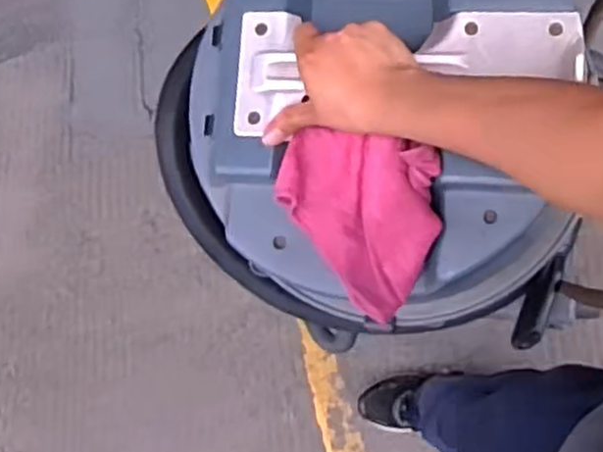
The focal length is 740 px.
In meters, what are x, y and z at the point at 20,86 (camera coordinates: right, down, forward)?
(-0.555, -0.283, 1.554)

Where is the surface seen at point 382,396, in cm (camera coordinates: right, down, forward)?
(15.2, 30.4, 134.7)

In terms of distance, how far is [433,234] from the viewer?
0.602 m

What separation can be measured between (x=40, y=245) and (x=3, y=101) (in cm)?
30.1

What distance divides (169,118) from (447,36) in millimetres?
458

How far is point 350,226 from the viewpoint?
2.097 ft

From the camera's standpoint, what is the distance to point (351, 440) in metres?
1.395

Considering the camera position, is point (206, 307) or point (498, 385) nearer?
point (498, 385)

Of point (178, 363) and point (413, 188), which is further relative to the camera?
point (178, 363)

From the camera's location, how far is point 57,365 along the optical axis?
1.537m

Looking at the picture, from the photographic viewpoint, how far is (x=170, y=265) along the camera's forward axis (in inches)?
59.01

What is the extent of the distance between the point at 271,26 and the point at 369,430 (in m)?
0.940

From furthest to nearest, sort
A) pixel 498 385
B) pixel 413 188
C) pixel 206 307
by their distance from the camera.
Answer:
pixel 206 307
pixel 498 385
pixel 413 188

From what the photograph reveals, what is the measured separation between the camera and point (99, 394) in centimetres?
152.4

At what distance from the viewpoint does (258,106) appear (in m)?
0.635

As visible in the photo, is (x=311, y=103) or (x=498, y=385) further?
(x=498, y=385)

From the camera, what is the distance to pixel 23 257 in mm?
1540

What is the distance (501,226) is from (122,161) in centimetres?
106.2

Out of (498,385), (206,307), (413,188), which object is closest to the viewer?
(413,188)

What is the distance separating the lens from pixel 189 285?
1477mm

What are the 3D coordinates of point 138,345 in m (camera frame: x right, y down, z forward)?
(-0.305, 0.227, 1.503)

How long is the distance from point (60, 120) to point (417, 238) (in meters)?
1.117

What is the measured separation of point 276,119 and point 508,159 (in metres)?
0.217
